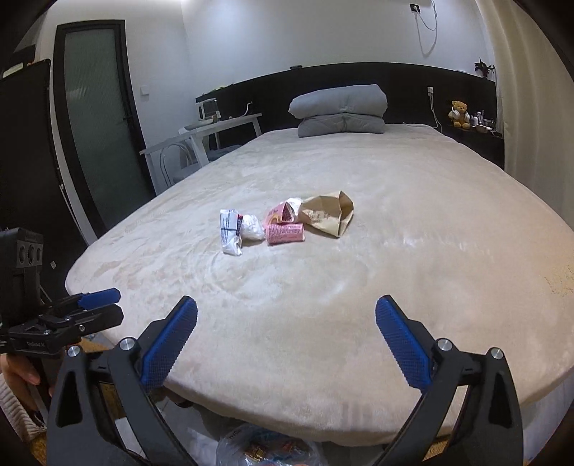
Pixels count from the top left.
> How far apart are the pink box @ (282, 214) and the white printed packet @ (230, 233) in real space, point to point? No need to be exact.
Roughly 10 centimetres.
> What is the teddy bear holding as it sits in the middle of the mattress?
The teddy bear isn't on the mattress; it sits on the dark bedside surface at the right.
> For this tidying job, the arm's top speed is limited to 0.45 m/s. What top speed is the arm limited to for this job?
0.45 m/s
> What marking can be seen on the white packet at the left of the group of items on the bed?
Blue printed markings
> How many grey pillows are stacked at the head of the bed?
Two
